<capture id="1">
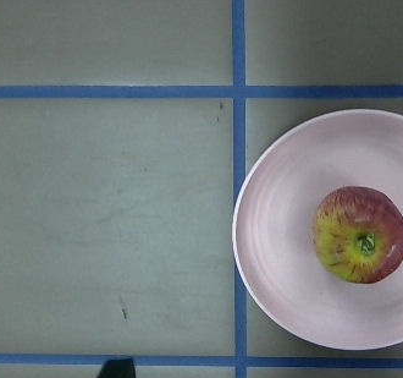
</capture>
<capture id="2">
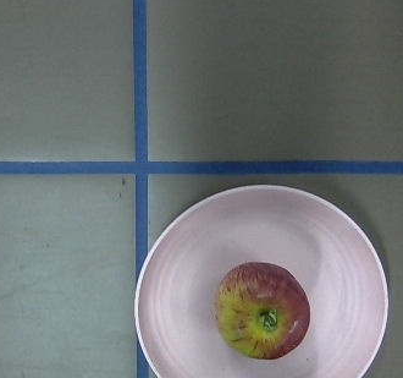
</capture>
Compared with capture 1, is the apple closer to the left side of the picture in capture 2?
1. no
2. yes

2

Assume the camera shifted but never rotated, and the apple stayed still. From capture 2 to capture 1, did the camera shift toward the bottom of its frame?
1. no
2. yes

2

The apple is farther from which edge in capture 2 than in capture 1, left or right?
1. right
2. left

1

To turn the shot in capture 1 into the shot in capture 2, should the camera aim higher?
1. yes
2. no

1

